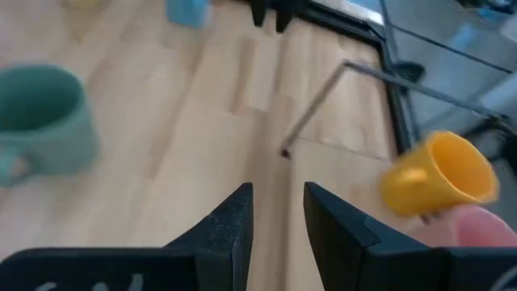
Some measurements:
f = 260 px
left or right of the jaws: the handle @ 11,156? left
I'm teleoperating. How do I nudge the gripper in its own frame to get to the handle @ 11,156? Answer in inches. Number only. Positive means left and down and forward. (+8.8, +1.2, +4.3)
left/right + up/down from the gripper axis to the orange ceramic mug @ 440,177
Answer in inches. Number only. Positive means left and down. (-7.3, +2.8)
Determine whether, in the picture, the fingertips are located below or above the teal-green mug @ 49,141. below
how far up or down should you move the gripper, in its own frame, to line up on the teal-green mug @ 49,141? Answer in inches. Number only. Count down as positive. +0.8
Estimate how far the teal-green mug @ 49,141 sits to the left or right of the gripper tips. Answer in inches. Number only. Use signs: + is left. +7.8
